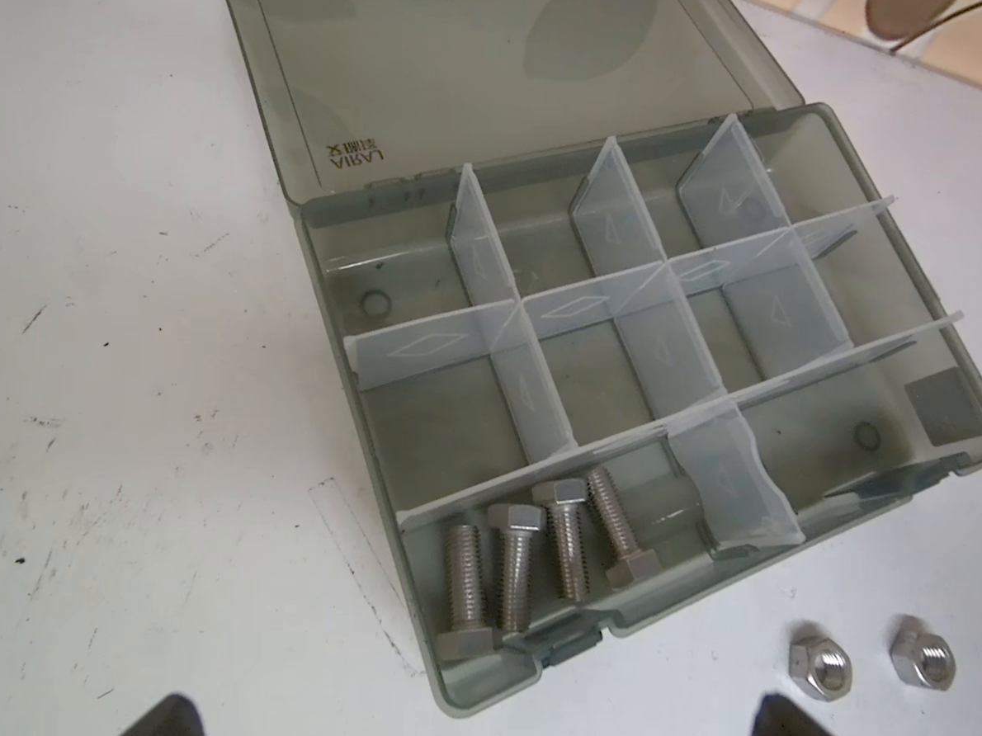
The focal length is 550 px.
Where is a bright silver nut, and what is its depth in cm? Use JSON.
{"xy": [923, 659], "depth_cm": 27.2}
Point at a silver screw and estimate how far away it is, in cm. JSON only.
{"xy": [638, 563], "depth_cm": 23.4}
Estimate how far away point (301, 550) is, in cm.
23.6
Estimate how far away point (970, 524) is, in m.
0.303
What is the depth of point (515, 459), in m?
0.262
